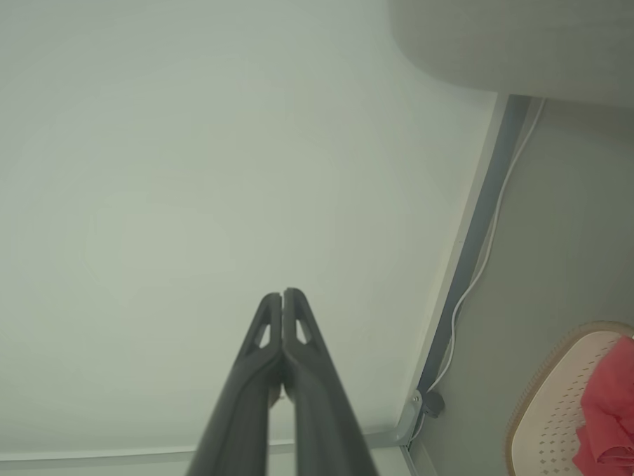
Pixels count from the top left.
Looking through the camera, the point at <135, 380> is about 77.8 centimeters away.
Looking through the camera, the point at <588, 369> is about 43.6 centimeters away.
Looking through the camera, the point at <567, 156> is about 60.7 centimeters away.
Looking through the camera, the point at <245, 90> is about 57.7 centimeters away.
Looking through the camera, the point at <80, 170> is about 56.4 centimeters away.
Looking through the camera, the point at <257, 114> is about 59.5 centimeters away.
